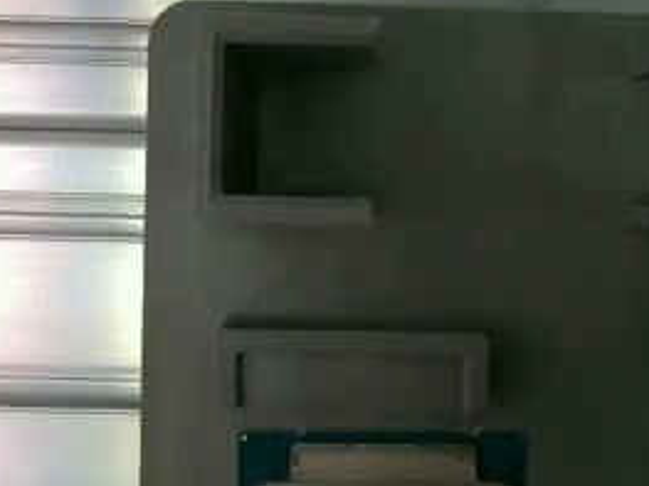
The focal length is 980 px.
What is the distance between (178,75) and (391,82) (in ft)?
0.15

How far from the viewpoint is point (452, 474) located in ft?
0.50

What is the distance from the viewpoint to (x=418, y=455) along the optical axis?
154 mm

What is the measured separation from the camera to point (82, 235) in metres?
0.22

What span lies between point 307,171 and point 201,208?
44 millimetres

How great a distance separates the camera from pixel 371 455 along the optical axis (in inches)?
6.07

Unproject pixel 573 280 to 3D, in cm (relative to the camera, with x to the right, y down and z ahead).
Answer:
(5.6, 0.8, 22.0)

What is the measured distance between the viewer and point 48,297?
0.731 feet

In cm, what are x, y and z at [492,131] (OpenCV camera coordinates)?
(3.7, -2.5, 21.7)

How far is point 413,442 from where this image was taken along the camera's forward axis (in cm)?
15.7

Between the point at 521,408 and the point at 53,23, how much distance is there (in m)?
0.14

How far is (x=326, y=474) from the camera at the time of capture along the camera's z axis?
0.15 metres

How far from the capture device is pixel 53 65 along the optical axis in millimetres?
219

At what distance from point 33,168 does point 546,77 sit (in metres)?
0.12

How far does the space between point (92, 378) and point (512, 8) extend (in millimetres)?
127

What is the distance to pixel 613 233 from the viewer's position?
0.719 feet

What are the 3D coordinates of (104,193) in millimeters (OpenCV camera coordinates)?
(-50, -11, 222)

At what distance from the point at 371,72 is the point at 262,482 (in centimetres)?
9.9
